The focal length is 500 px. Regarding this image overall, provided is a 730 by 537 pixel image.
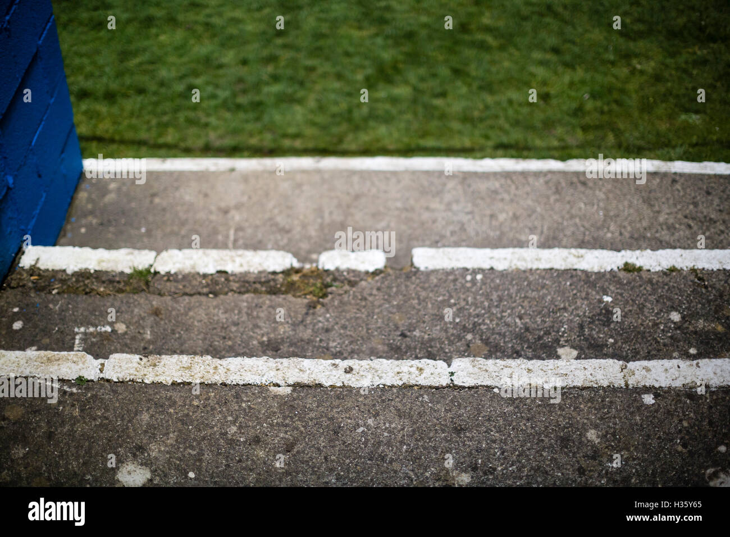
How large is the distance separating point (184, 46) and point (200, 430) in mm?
4959

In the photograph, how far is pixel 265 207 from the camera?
4395 millimetres

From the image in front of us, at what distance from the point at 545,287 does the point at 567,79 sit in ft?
10.7

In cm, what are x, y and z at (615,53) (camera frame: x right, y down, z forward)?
(304, -261, 601)

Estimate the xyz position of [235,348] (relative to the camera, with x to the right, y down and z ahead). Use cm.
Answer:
(-88, 54, 335)

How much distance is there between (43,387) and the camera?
310cm

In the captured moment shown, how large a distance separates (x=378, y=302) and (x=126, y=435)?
183 centimetres

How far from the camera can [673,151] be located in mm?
4859

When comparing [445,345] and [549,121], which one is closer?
[445,345]

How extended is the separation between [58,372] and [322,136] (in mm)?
3215

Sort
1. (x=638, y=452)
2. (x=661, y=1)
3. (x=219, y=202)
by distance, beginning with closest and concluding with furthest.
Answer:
(x=638, y=452) → (x=219, y=202) → (x=661, y=1)

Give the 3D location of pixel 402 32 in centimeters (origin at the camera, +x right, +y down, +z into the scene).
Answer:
(48, -299, 629)

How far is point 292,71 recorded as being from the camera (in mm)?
5766

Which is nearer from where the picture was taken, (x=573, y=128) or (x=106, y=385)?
(x=106, y=385)

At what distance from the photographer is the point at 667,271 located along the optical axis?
373 centimetres

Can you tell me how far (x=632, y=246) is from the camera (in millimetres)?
3982

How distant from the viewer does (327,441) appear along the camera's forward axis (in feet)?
9.60

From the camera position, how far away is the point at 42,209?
3.91 m

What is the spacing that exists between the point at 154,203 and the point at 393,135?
2.42 m

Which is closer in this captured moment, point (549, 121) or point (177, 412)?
point (177, 412)

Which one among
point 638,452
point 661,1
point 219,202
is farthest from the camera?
point 661,1

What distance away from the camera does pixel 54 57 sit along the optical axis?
383 centimetres
